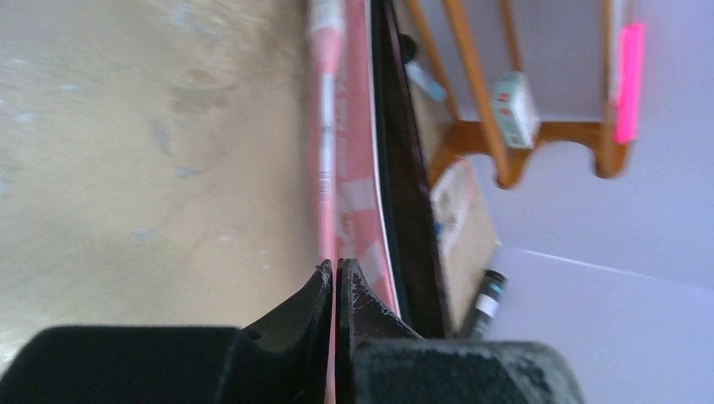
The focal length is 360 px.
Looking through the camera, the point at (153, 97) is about 0.325 m away.
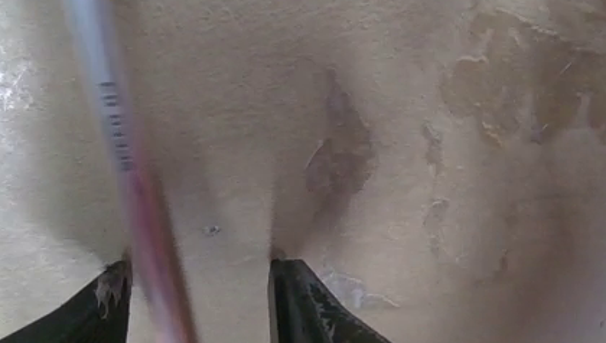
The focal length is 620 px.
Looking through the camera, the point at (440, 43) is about 0.133 m away.
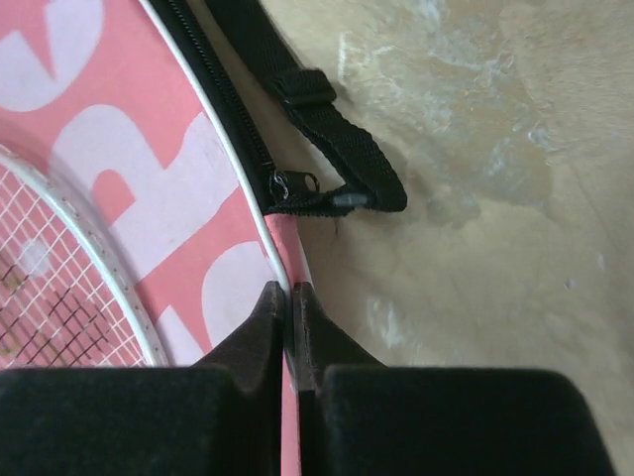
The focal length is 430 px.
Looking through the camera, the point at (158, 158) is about 0.173 m away.
